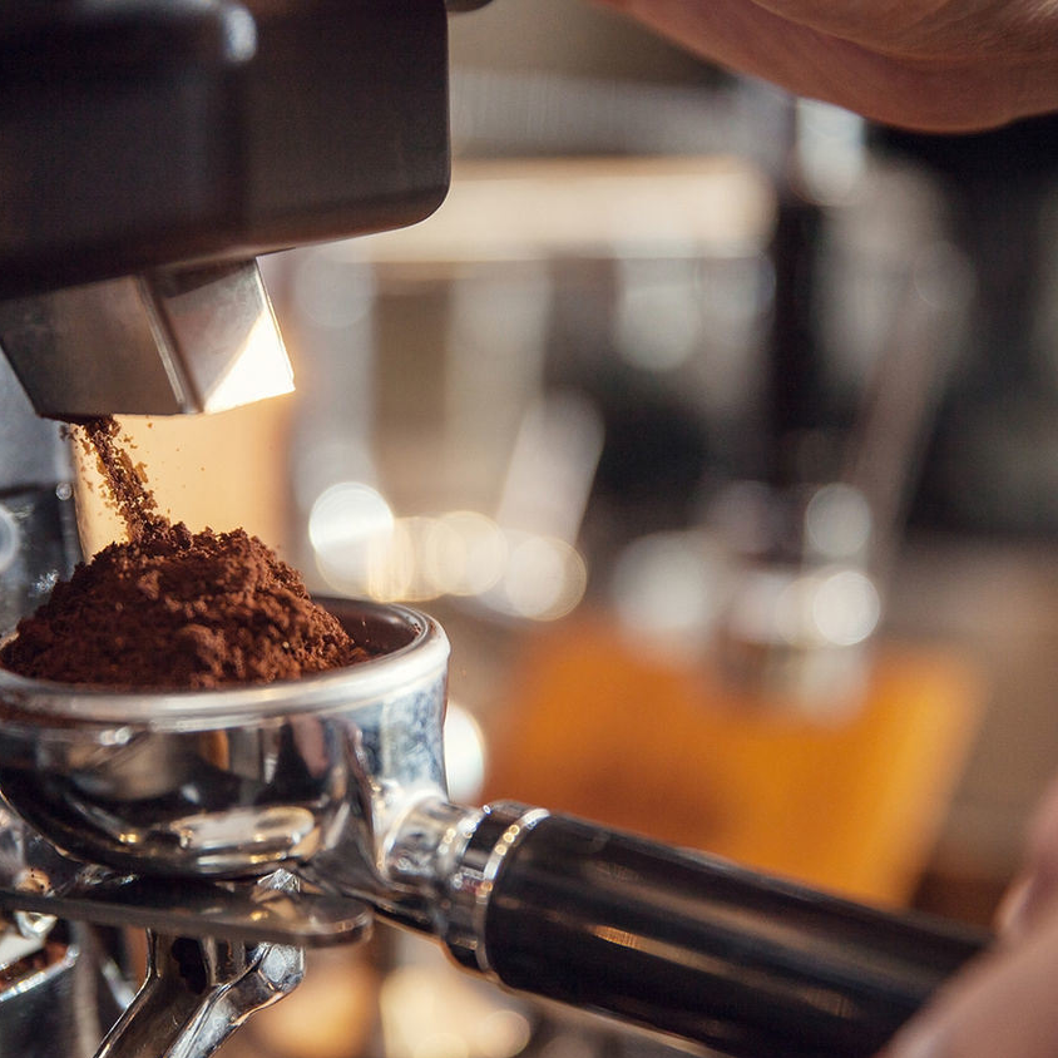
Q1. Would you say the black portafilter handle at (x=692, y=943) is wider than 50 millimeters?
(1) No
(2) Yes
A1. (1) No

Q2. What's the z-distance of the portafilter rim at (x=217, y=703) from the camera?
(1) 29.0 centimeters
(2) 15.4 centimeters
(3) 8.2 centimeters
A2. (1) 29.0 centimeters

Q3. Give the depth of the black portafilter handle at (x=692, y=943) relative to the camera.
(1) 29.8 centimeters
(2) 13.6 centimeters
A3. (1) 29.8 centimeters

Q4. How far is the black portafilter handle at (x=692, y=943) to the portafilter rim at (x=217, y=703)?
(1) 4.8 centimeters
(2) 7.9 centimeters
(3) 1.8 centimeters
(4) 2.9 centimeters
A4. (2) 7.9 centimeters

